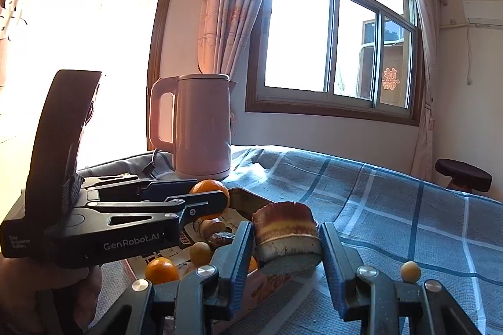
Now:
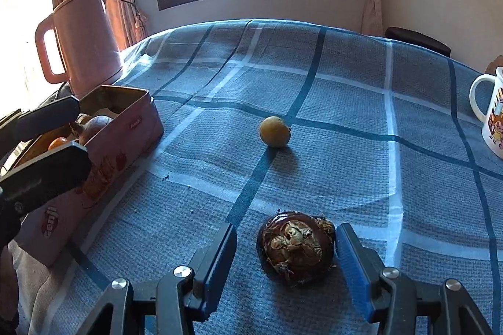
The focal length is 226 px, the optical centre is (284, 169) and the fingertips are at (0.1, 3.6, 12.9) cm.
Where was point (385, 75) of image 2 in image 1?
[463, 225]
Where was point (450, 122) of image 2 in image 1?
out of view
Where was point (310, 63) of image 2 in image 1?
[412, 214]
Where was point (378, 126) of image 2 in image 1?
[463, 266]
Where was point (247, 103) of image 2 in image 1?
[379, 246]
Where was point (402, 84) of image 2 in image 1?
[473, 231]
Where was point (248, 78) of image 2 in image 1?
[371, 222]
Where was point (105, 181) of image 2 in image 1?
[273, 290]
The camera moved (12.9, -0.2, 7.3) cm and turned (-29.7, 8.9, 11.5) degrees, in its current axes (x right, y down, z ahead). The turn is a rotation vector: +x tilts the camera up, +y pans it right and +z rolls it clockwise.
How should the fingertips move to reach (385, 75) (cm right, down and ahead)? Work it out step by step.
In image 1: (463, 225)
Lens distortion: too large to triangulate
Depth by eye ~ 26.9 cm
Right of the camera ~ 14.0 cm
Down from the camera ~ -13.0 cm
From the fingertips = (right, down, depth) - fingertips = (14.0, -13.0, 26.9) - (0.1, 3.6, 12.9) = (13.9, -16.6, 14.0) cm
Is that point where the fingertips would close? no
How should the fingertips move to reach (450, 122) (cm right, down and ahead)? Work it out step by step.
In image 1: out of view, so can't triangulate
Depth by eye ~ 23.0 cm
Right of the camera ~ 21.5 cm
Down from the camera ~ -6.1 cm
From the fingertips = (right, down, depth) - fingertips = (21.5, -6.1, 23.0) - (0.1, 3.6, 12.9) = (21.4, -9.7, 10.1) cm
Is that point where the fingertips would close? no
